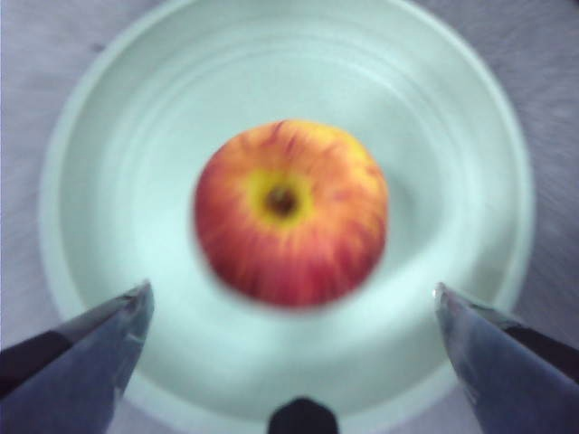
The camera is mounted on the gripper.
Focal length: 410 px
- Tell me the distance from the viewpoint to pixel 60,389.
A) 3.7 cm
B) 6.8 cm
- B
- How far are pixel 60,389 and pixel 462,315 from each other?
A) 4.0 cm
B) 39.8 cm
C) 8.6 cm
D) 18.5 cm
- C
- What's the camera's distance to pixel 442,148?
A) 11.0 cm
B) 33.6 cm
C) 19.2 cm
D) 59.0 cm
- C
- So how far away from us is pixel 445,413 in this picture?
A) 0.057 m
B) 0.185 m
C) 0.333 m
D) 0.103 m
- D
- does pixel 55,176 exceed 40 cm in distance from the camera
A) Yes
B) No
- B
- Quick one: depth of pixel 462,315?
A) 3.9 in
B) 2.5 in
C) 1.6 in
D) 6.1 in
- A
